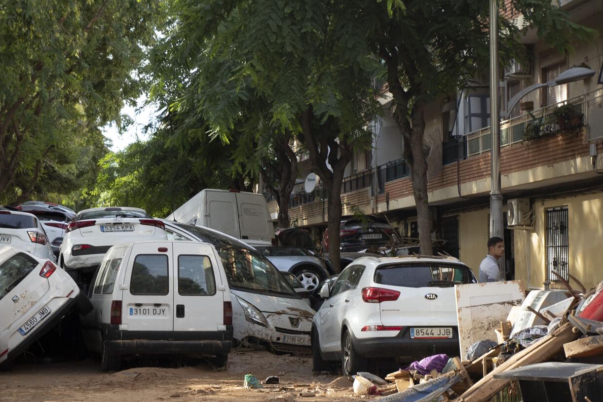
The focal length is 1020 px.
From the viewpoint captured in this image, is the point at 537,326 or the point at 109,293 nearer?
the point at 537,326

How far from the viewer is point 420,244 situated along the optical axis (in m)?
20.5

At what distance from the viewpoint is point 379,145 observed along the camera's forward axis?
39734 millimetres

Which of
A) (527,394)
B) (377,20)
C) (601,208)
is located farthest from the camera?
(601,208)

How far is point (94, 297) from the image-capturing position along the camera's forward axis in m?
16.7

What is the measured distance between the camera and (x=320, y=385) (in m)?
13.3

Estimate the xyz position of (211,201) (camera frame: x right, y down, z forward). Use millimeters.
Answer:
(-2551, 24, 29340)

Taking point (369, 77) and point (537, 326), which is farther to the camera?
point (369, 77)

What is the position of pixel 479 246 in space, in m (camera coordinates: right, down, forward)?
(5.27, 1.33, 30.01)

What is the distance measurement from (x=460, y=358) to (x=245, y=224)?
60.1 ft

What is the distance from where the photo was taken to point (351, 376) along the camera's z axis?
44.3 ft

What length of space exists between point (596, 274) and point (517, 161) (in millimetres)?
3330

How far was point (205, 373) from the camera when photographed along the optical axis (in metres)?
14.9

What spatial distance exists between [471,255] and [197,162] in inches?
412

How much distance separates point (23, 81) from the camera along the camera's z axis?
26.9 metres

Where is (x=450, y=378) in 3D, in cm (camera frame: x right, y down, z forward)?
(162, 192, 1102)

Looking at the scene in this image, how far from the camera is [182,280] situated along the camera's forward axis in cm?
1521

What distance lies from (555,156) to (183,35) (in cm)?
847

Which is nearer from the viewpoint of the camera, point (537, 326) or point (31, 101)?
point (537, 326)

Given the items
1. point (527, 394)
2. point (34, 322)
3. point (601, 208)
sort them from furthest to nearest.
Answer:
point (601, 208) → point (34, 322) → point (527, 394)

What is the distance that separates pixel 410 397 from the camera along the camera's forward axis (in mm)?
10932

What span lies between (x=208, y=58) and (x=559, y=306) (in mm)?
10962

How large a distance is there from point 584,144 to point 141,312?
409 inches
